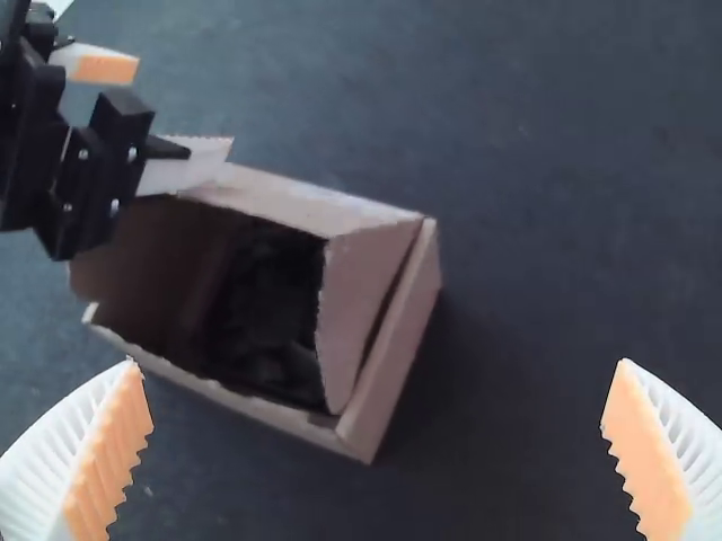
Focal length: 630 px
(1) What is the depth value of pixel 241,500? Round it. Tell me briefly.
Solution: Pixel 241,500 is at a depth of 37 centimeters.
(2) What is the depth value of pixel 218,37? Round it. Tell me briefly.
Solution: Pixel 218,37 is at a depth of 56 centimeters.
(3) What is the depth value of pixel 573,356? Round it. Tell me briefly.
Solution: Pixel 573,356 is at a depth of 38 centimeters.
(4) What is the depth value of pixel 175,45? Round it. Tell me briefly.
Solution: Pixel 175,45 is at a depth of 56 centimeters.
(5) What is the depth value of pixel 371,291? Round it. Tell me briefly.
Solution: Pixel 371,291 is at a depth of 29 centimeters.
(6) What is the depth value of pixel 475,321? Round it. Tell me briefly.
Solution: Pixel 475,321 is at a depth of 40 centimeters.
